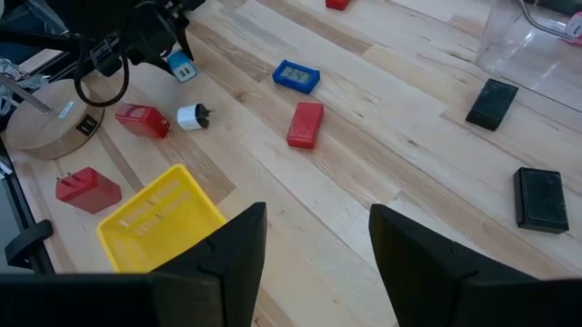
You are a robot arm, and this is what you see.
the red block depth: 40.2 cm
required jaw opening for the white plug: 4.3 cm
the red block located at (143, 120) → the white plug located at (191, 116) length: 6.5 cm
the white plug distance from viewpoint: 40.9 cm
